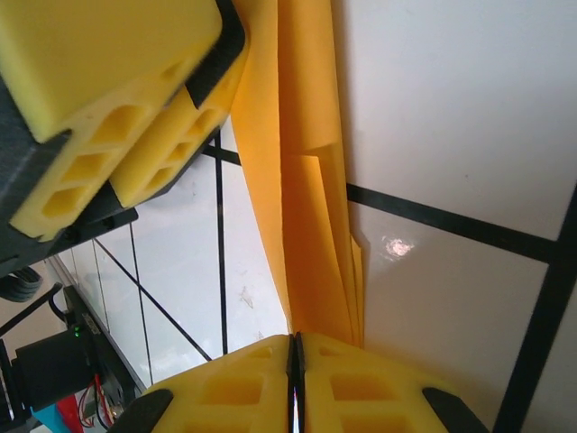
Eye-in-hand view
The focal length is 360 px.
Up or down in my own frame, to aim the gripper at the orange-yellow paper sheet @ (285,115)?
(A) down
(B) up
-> B
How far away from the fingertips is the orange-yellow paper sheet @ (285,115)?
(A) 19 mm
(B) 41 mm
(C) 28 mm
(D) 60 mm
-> D
